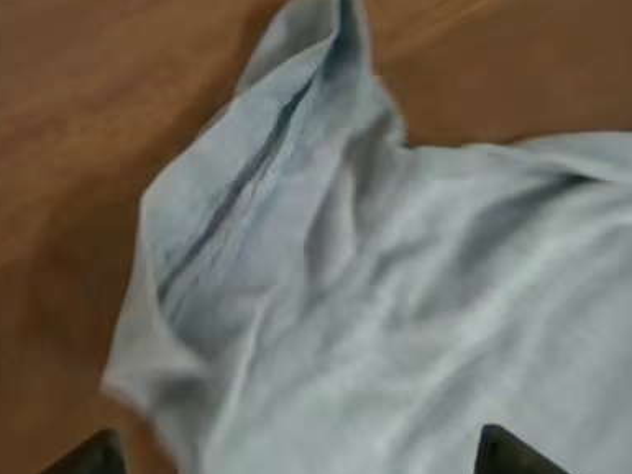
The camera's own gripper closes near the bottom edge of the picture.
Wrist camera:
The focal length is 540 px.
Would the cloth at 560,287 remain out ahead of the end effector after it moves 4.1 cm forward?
Yes
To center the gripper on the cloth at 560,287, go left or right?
right
